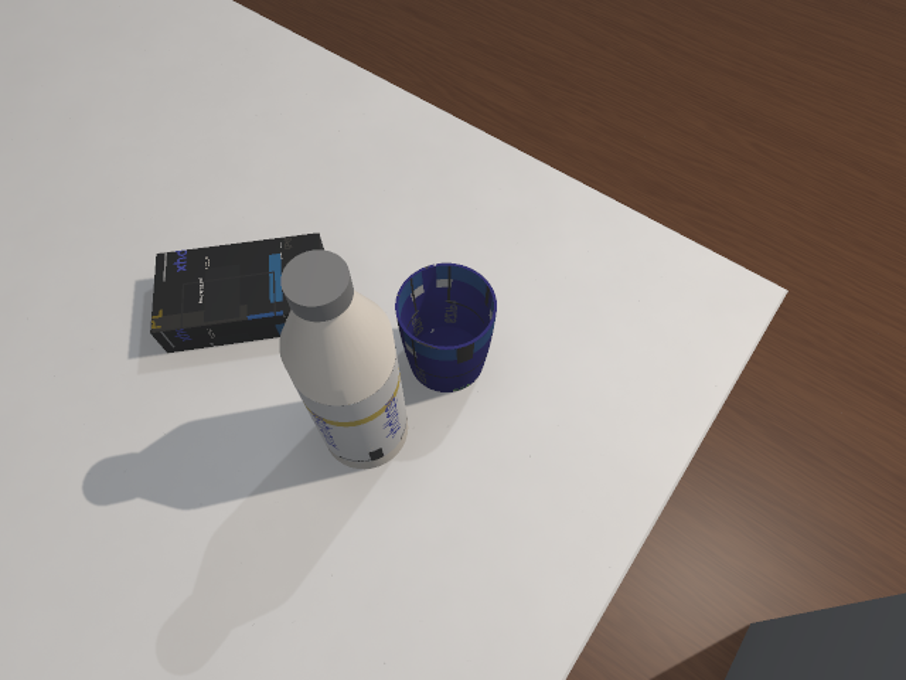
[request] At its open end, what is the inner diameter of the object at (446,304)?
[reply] 61 mm
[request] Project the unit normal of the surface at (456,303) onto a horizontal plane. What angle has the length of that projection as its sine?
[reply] 86 degrees
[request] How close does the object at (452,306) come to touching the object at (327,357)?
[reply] 17 mm
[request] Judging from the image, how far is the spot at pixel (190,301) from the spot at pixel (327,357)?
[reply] 203 mm
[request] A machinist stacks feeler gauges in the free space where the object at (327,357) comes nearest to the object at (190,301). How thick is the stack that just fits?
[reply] 55 mm
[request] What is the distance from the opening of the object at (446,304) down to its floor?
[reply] 72 mm
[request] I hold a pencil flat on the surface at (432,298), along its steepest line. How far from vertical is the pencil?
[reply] 3 degrees
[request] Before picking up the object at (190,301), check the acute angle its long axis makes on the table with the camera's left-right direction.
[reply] 9 degrees
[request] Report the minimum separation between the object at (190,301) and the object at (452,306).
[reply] 59 mm
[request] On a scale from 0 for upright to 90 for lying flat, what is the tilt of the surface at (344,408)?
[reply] 0 degrees
